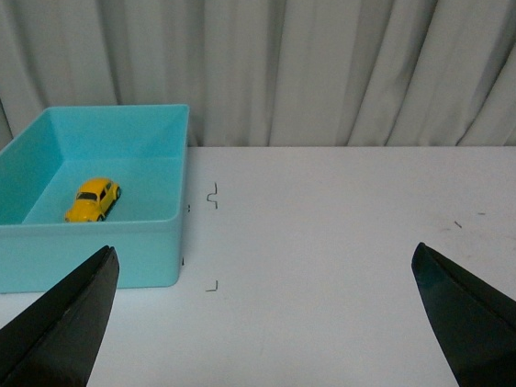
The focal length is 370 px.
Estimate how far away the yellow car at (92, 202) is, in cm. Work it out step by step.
True size ≈ 4.6 cm
Edge pixels: (76, 194), (108, 211)
Size in the image = √((108 − 76)² + (211 − 194)²) = 36 px
Depth = focal length × true size / size in the image = 370 × 4.6 / 36 = 47.3 cm
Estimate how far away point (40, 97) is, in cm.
59.5
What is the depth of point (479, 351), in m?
0.078
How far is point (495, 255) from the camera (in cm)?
46.8
